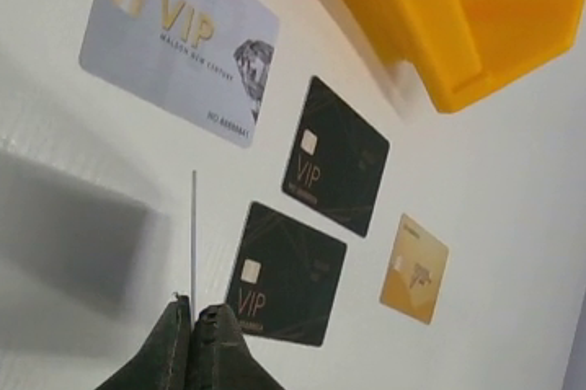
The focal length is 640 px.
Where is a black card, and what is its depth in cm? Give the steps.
Position in the image: (289, 263)
Edge pixels: (270, 336), (300, 222)
Apparent span = √((300 - 270)² + (336 - 222)²) = 118 px
Real span ≈ 5.2 cm
Distance from the camera = focal length · real span / apparent span = 640 · 5.2 / 118 = 28.2 cm
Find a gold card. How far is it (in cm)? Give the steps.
Position in the image: (410, 288)
Edge pixels: (405, 313), (425, 231)
Apparent span = √((425 - 405)² + (313 - 231)²) = 84 px
Real span ≈ 5.3 cm
Distance from the camera = focal length · real span / apparent span = 640 · 5.3 / 84 = 40.4 cm
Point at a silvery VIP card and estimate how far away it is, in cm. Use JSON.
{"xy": [177, 35], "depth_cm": 21.3}
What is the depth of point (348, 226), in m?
0.322
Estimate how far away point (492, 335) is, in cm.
54.9
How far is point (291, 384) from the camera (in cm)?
30.3
